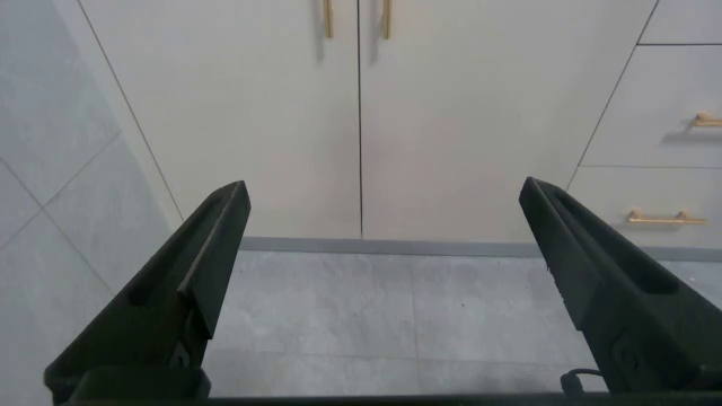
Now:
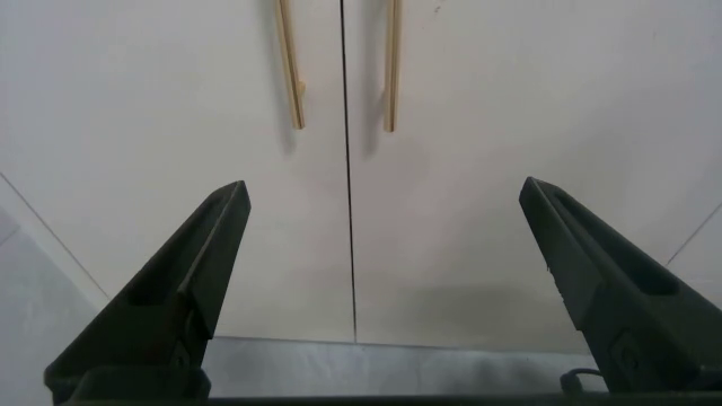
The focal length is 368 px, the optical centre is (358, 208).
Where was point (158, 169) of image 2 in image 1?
[233, 74]
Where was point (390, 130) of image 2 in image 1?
[387, 36]
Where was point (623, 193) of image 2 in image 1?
[542, 91]
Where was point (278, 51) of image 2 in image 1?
out of view
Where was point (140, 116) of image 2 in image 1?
[228, 33]
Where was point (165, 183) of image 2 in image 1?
[236, 85]
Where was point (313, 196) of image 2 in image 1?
[335, 96]
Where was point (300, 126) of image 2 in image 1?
[330, 36]
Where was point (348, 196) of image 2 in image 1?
[358, 96]
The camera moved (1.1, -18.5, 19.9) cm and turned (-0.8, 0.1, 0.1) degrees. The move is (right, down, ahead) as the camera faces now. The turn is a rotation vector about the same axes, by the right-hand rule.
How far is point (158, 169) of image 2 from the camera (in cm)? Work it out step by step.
Match in image 1: (233, 74)
Lens distortion: small
Without the rotation = (233, 74) rotated by (0.8, -0.1, -0.1) degrees = (231, 68)
Parallax in y = 68 − 169 = -101 px
Pixels from centre = 68 − 208 = -140 px
Depth = (focal length × move down − pixels from centre × move ahead) / parallax = (368 × (-18.5) − (-140) × 19.9) / (-101) = (-6808 − (-2786)) / (-101) = -4022 / (-101) = 39.8 cm
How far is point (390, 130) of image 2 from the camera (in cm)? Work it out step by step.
Match in image 1: (387, 36)
Lens distortion: small
Without the rotation = (387, 36) rotated by (0.8, -0.1, -0.1) degrees = (386, 30)
Parallax in y = 30 − 130 = -100 px
Pixels from centre = 30 − 208 = -178 px
Depth = (focal length × move down − pixels from centre × move ahead) / parallax = (368 × (-18.5) − (-178) × 19.9) / (-100) = (-6808 − (-3542.2)) / (-100) = -3265.8 / (-100) = 32.7 cm
